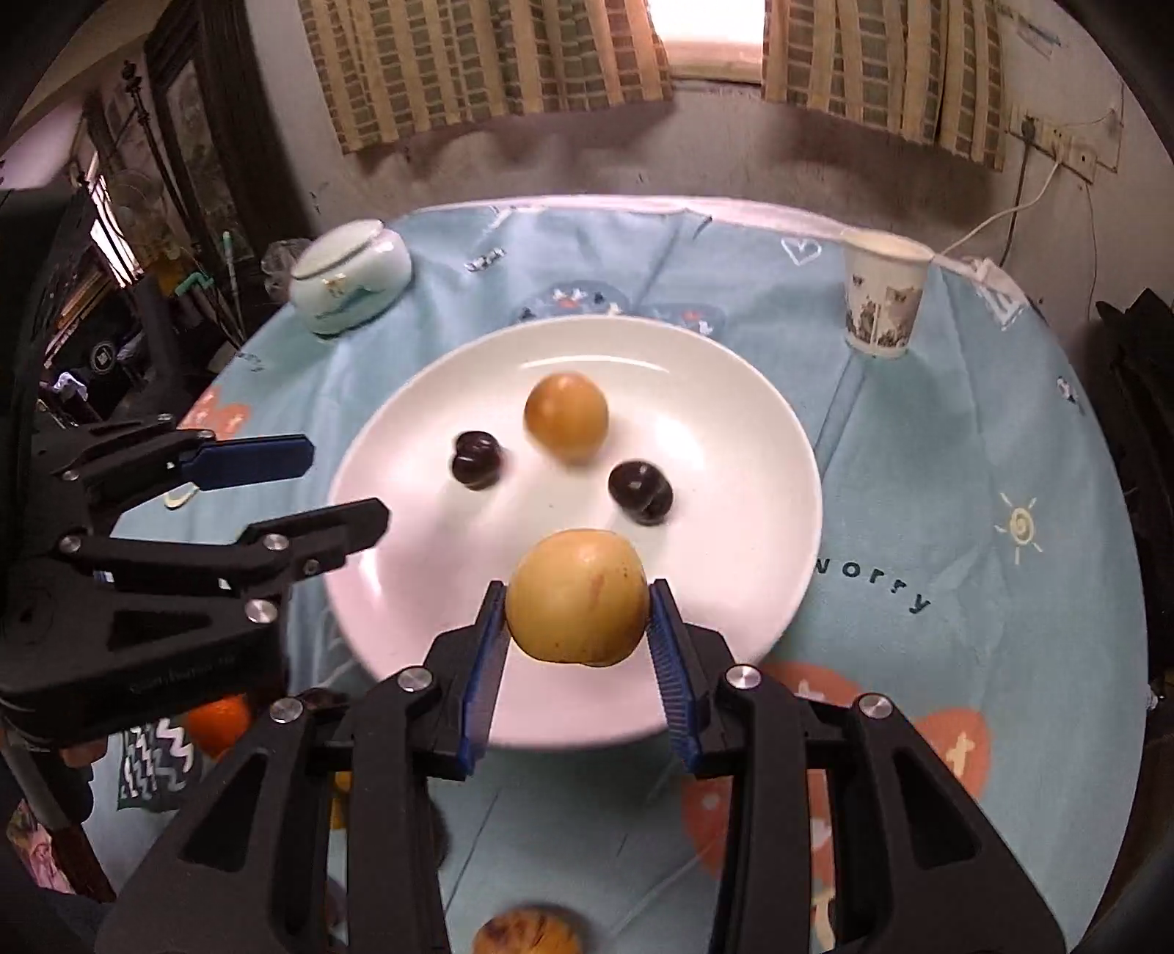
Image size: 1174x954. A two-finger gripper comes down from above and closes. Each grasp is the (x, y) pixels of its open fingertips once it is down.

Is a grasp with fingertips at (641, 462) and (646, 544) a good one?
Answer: Yes

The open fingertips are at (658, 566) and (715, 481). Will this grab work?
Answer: No

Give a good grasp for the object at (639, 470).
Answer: [[590, 506], [690, 496]]

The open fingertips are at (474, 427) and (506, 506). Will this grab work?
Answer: Yes

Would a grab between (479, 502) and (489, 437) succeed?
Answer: Yes

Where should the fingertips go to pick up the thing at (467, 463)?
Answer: [[444, 445], [523, 495]]

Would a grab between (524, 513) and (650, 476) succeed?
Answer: No

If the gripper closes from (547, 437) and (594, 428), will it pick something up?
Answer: No

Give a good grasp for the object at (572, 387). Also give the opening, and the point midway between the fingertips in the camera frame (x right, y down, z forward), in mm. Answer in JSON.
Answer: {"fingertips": [[513, 451], [629, 420]], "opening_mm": 65, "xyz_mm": [-6, -24, 245]}

